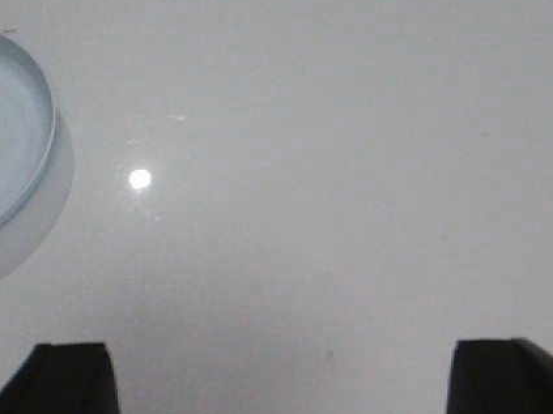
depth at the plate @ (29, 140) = 43.2 cm
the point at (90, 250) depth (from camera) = 39.5 cm
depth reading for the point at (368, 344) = 37.1 cm
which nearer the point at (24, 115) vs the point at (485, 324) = the point at (485, 324)
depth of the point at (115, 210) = 40.8 cm
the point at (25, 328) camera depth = 37.1 cm
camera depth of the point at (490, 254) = 39.9 cm
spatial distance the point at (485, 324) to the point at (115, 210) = 23.6 cm
